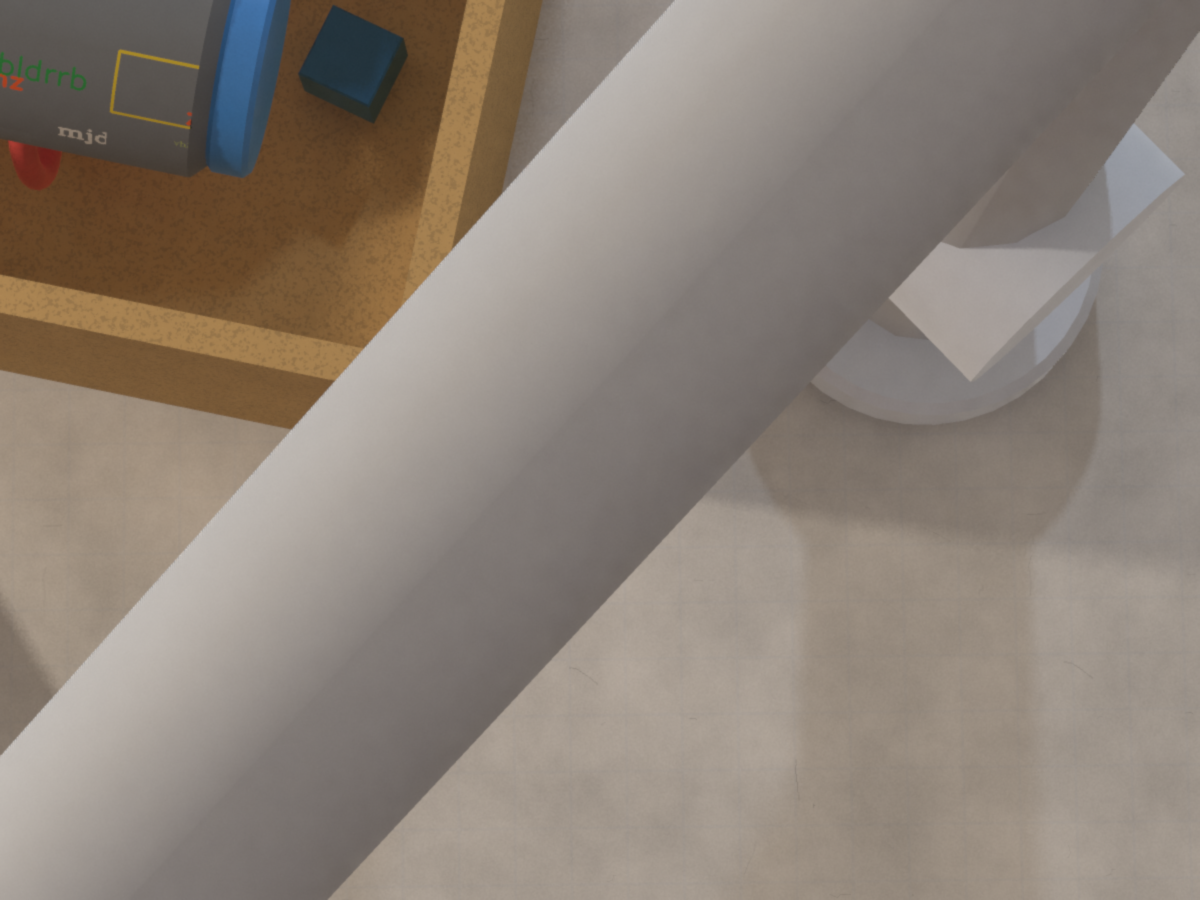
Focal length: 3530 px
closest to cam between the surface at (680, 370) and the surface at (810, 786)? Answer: Going with the surface at (680, 370).
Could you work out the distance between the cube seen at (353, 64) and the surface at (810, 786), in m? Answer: About 0.32 m.
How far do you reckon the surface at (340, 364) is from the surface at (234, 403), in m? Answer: Estimated: 0.13 m.
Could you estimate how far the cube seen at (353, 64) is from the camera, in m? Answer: Close to 1.35 m.
